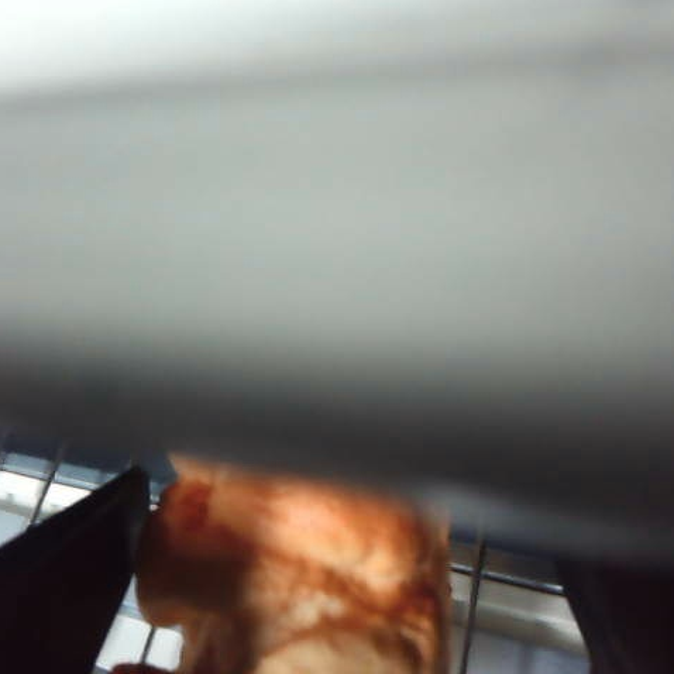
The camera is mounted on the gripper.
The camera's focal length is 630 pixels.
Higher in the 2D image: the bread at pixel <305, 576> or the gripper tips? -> the gripper tips
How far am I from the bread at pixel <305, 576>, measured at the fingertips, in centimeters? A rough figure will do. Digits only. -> 3
